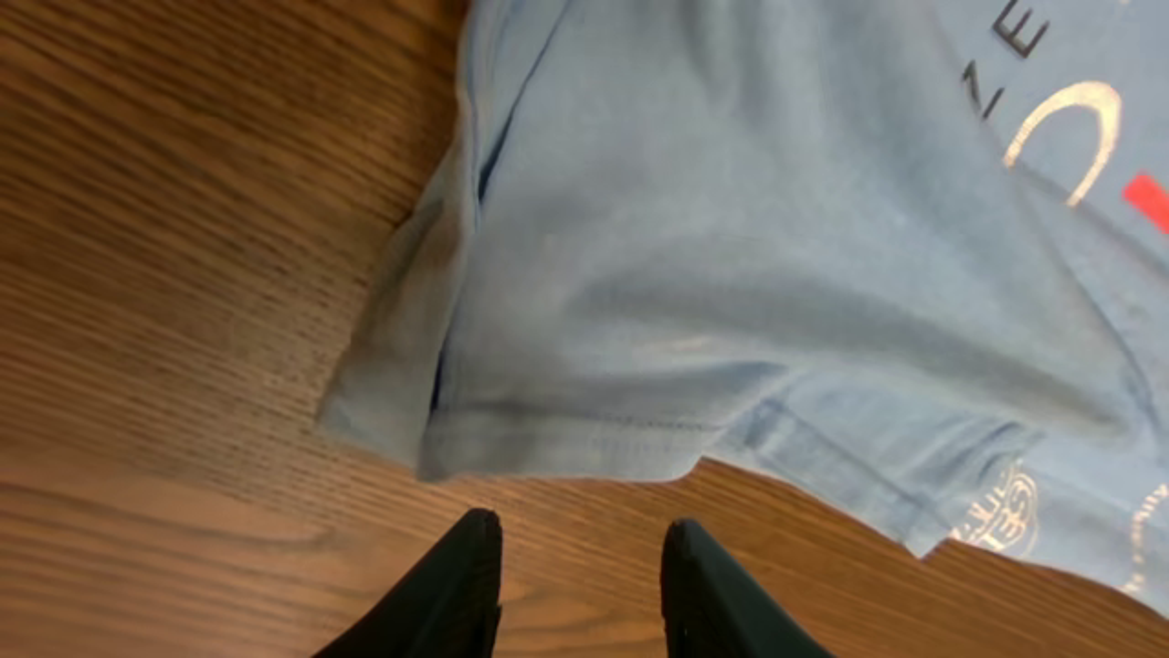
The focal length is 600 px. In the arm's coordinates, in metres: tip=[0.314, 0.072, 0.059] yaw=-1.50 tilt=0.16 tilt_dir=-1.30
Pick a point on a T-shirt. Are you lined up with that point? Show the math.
T-shirt: at (777, 253)
Going straight down, the gripper lands at: (543, 361)
Gap right in the image ~ 0.060 m
Gap up in the image ~ 0.027 m
Image right, in the arm's axes = (cos(yaw), sin(yaw)) = (cos(-1.50), sin(-1.50)) = (0.071, -0.997)
Image up, in the arm's axes = (-sin(yaw), cos(yaw)) = (0.997, 0.071)
Move = gap right * image right + gap up * image up = 0.060 * (0.071, -0.997) + 0.027 * (0.997, 0.071) = (0.031, -0.058) m
New position = tip + move = (0.314, 0.072) + (0.031, -0.058) = (0.345, 0.014) m
Distance to move = sqrt(0.031**2 + (-0.058)**2) = 0.066 m
Lined up (within 0.02 m)? 0.066 >= 0.02, so no
